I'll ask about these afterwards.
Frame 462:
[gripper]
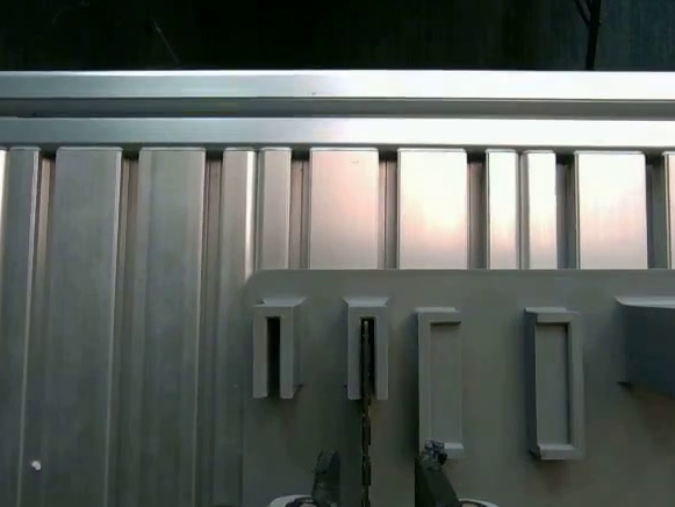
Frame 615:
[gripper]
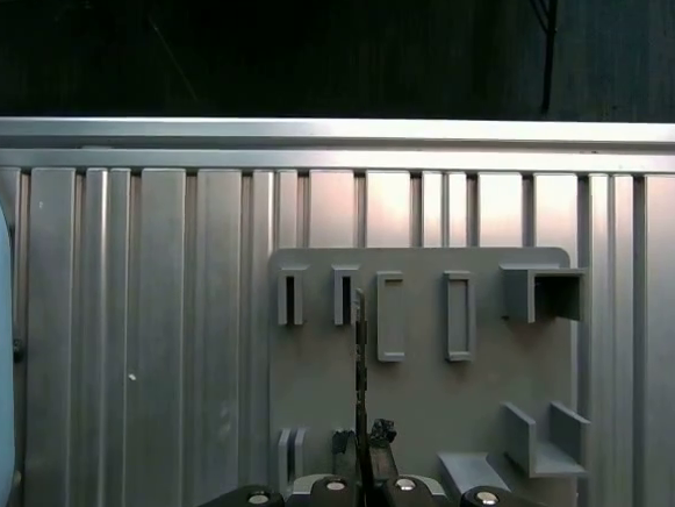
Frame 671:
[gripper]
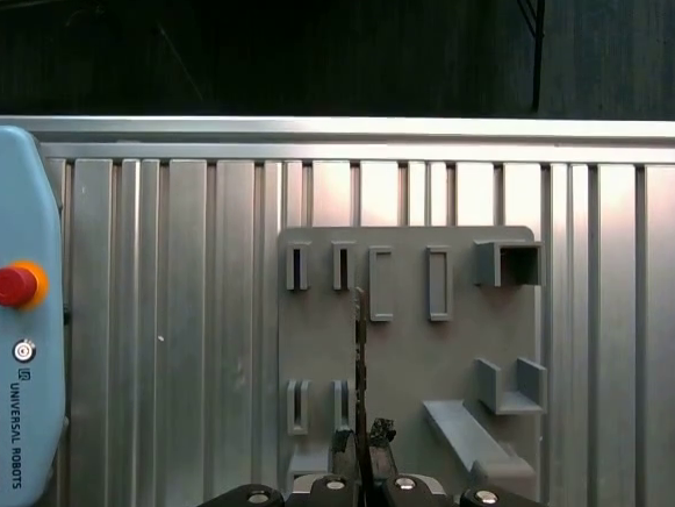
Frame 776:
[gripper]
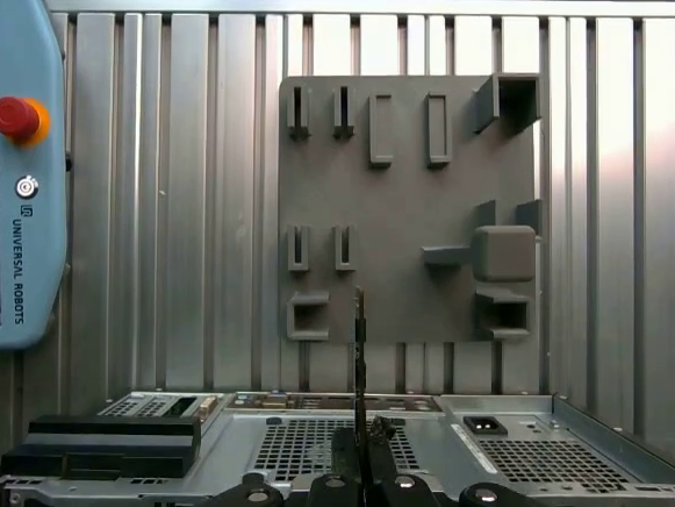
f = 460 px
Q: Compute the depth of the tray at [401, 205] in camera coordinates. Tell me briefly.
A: The depth is 37 centimetres.
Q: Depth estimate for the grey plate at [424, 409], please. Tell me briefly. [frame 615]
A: The grey plate at [424, 409] sits about 31 centimetres away.
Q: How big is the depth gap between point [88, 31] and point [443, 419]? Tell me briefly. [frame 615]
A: Around 80 centimetres, I think.
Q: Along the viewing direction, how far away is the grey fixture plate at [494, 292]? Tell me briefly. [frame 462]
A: That's 20 centimetres.
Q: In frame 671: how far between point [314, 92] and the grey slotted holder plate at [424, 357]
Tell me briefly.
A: Roughly 96 centimetres.
